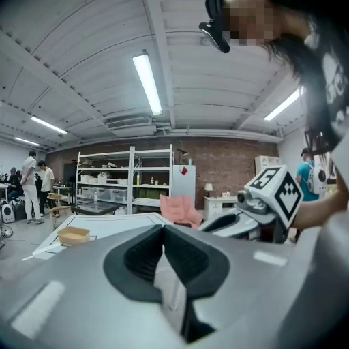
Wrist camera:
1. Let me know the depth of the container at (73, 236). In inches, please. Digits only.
14.0
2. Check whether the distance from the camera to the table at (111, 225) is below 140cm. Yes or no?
Yes
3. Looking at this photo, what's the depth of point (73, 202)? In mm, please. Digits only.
2833
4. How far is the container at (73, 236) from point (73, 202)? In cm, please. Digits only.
421.9
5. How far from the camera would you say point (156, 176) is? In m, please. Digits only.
3.012
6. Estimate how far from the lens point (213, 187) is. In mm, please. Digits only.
3100
